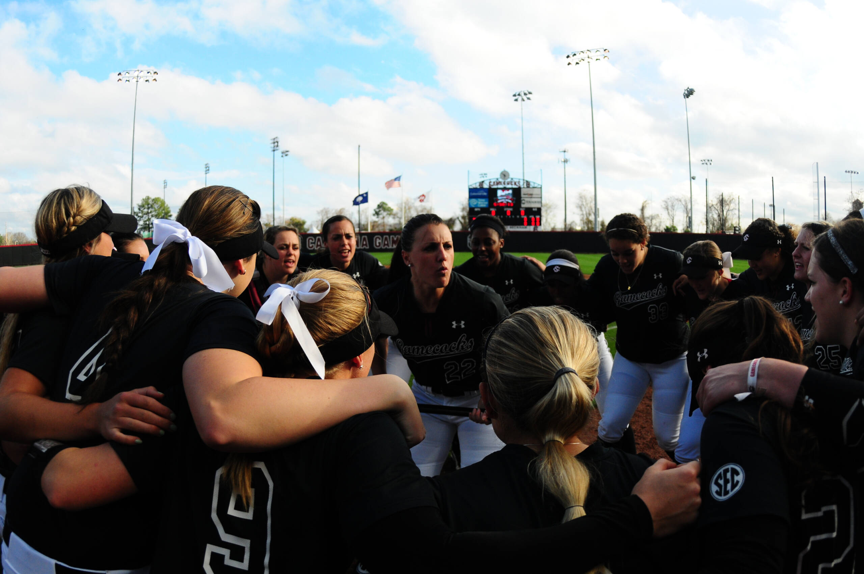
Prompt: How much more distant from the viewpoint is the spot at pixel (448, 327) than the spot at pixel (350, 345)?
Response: About 1.02 metres

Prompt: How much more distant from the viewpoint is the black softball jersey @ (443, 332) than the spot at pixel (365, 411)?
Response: About 1.13 metres

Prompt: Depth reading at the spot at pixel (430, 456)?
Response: About 2.21 metres

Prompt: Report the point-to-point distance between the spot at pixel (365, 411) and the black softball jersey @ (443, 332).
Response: About 1.14 metres

